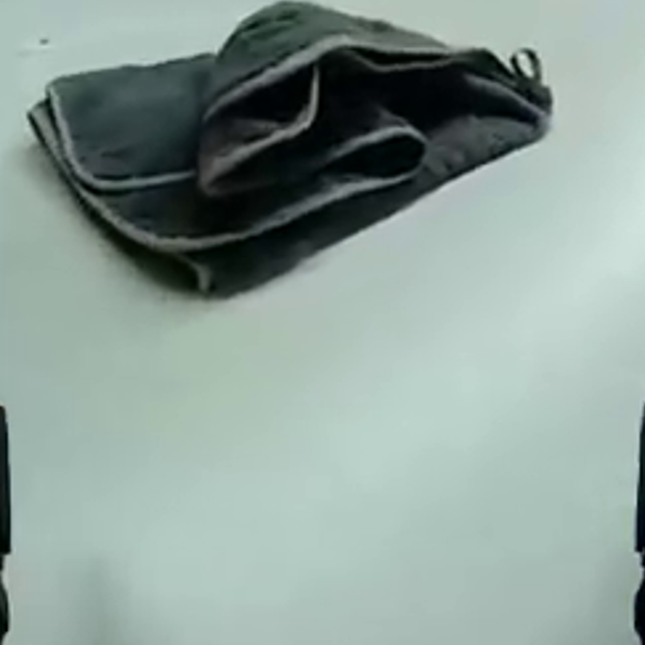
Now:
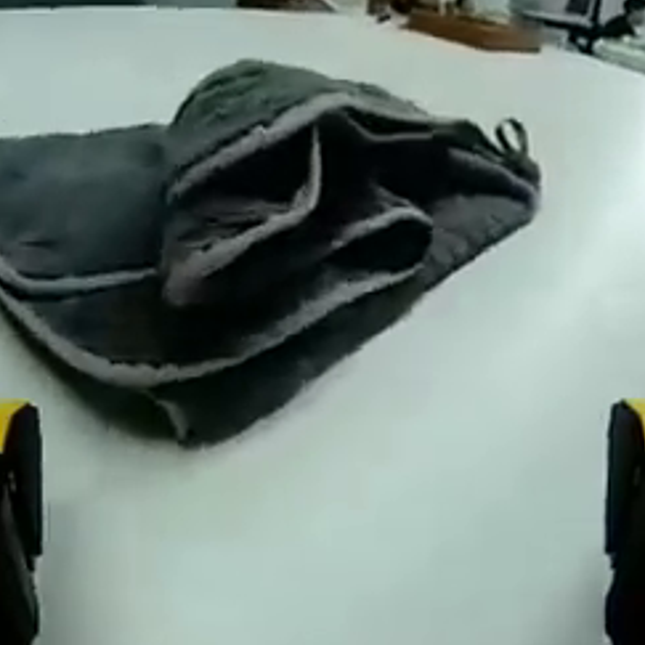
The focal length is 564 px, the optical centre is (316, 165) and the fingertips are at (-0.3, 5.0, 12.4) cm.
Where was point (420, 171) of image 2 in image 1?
[427, 95]
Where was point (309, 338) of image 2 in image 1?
[308, 224]
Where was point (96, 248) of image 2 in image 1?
[154, 155]
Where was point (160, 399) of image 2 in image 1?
[191, 261]
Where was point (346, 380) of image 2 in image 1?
[338, 257]
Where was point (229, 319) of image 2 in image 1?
[244, 206]
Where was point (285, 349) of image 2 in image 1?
[288, 229]
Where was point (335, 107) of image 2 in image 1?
[337, 47]
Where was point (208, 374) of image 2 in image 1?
[227, 244]
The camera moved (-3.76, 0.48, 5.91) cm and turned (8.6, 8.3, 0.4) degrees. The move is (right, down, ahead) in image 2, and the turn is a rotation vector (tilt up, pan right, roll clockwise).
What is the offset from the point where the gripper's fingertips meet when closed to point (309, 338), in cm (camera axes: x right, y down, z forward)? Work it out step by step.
Same point in image 1: (308, 224)
Lens distortion: small
Without the rotation = (308, 224) rotated by (-8.6, -8.3, -0.4) degrees = (225, 313)
Parallax in x = 225 - 309 = -84 px
Pixels from centre = 225 - 316 = -91 px
Depth = (focal length * move right - pixels from centre * move ahead) / parallax = (564 * (-3.76) - (-91) * 5.91) / (-84) = (-2120.64 - (-537.81)) / (-84) = -1582.83 / (-84) = 18.8 cm
Right of the camera: about -0.2 cm
Down from the camera: about 6.0 cm
From the fingertips = (right, down, depth) - fingertips = (-0.2, 6.0, 18.8) - (-0.3, 5.0, 12.4) = (0.1, 1.0, 6.4) cm
If I closed now, would that point be between the fingertips? no
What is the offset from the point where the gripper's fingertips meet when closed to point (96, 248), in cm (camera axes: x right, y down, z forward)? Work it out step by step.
Same point in image 1: (154, 155)
Lens distortion: too large to triangulate
Estimated depth: about 20.4 cm
Right of the camera: about -8.5 cm
Down from the camera: about 3.2 cm
From the fingertips = (right, down, depth) - fingertips = (-8.5, 3.2, 20.4) - (-0.3, 5.0, 12.4) = (-8.2, -1.8, 8.0) cm
If I closed now, would that point be between the fingertips? no
